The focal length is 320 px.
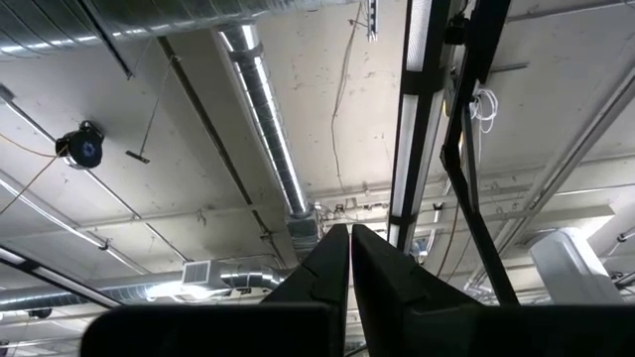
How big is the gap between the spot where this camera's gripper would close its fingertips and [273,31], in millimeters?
1693

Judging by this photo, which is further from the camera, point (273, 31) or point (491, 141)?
point (491, 141)

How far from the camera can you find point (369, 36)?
1614 millimetres

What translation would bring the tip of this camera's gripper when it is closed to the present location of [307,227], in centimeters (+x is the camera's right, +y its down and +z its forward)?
(-12.0, 36.0, 254.7)

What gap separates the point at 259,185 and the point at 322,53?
44.95 inches

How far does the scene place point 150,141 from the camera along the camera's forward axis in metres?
2.06

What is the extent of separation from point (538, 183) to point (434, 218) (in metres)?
0.87

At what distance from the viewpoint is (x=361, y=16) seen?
5.195ft

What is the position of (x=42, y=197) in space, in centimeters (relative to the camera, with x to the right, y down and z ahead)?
(-205.8, 12.0, 235.1)

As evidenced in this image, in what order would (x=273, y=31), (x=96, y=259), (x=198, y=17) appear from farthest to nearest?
(x=96, y=259) → (x=273, y=31) → (x=198, y=17)

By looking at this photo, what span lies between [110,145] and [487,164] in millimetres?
2678

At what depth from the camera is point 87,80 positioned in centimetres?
170.8

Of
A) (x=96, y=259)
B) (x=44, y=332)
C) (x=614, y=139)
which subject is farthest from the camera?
(x=44, y=332)

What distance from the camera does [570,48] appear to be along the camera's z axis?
179.6 centimetres

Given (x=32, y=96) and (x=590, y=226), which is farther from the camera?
(x=590, y=226)

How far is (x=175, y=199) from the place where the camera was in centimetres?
249.9

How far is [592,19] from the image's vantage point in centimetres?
168.3

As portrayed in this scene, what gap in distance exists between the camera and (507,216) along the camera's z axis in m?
2.92

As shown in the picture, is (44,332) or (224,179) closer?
(224,179)

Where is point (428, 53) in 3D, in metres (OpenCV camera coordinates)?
(0.384, -0.459, 1.139)

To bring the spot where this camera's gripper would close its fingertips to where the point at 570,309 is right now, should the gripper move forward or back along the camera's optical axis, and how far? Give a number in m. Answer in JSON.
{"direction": "back", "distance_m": 0.075}

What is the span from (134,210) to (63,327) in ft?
9.35

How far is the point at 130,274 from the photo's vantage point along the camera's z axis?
10.497 feet

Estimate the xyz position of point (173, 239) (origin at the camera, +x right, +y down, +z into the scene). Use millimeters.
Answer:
(-1326, 521, 2881)

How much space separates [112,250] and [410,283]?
136.87 inches

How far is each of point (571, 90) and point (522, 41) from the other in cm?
55.7

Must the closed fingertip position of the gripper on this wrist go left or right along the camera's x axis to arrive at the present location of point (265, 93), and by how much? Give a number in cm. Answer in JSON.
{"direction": "left", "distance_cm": 29.4}
